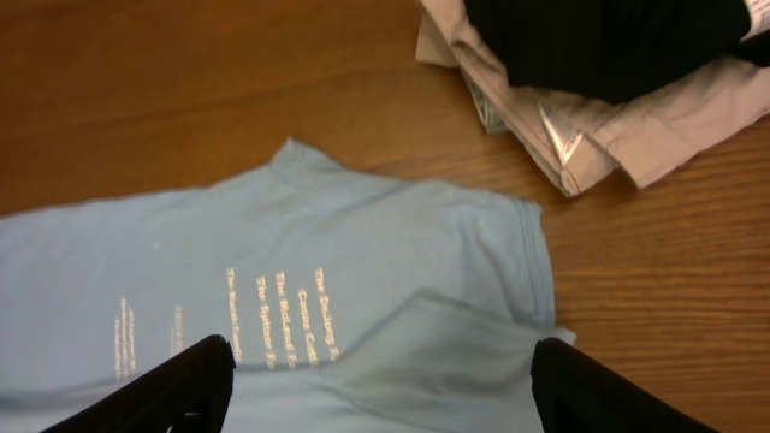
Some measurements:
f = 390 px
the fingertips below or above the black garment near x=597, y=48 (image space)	below
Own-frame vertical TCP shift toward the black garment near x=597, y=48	up
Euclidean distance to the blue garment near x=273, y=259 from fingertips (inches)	12.0
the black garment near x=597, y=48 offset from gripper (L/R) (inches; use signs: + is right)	5.1
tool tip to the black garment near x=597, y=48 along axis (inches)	7.3
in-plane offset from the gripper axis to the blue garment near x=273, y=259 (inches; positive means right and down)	(-4.2, 5.0)
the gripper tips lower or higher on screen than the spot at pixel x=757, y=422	higher
